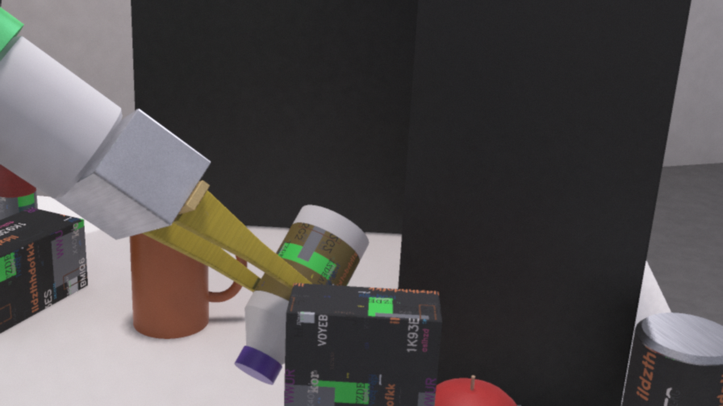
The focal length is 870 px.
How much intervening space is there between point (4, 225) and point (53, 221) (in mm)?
46

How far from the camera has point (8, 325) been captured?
0.80m

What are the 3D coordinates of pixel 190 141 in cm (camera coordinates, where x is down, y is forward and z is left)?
(-7.4, 104.0, 20.5)

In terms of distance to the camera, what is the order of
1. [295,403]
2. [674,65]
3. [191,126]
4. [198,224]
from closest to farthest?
[295,403] < [198,224] < [674,65] < [191,126]

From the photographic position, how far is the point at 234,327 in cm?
82.8

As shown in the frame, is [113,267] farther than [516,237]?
Yes

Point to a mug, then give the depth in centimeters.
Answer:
(170, 290), 78.5 centimeters

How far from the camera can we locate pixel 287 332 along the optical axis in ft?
1.49

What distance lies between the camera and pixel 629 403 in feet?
2.08

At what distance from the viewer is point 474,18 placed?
0.63 metres

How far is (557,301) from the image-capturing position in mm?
689

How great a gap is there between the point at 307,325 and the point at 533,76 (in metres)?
0.28

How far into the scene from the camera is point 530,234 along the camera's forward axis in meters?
0.67

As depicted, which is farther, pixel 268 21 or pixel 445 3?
pixel 268 21

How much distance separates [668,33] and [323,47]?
471 mm

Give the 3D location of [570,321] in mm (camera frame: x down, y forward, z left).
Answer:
(94, 693, -167)

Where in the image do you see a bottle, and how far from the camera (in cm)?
(318,260), 58.9 cm

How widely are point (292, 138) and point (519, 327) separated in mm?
434

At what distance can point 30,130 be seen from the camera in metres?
0.50
